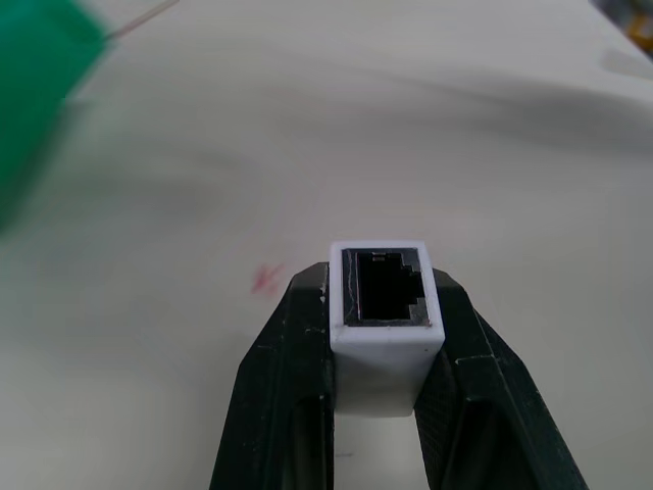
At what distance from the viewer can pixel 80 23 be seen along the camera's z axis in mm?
147

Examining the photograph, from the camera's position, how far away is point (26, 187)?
142 mm

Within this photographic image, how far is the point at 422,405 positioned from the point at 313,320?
0.026 meters

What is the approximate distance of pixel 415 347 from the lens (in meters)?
0.065

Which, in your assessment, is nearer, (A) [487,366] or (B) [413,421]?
(A) [487,366]

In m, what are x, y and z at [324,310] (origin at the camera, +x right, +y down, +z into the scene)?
(0.000, 0.011, 0.071)

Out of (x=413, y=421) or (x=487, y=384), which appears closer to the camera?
(x=487, y=384)

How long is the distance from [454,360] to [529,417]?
12 mm

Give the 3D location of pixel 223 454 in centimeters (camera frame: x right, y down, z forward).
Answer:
(-1.4, 2.8, 5.3)

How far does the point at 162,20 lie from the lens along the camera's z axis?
0.250m

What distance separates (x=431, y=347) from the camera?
6.6 cm

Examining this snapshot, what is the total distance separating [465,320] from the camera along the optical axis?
0.069 meters

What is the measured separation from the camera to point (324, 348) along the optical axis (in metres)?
0.064

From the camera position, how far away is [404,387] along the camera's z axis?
7.3cm

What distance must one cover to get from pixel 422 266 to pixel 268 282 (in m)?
0.064

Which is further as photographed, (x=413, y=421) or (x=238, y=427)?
(x=413, y=421)

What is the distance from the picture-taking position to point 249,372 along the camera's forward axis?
6.2 centimetres

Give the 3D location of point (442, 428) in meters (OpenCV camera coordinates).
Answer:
(0.018, 0.029, 0.063)

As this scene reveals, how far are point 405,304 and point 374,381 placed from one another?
0.015m
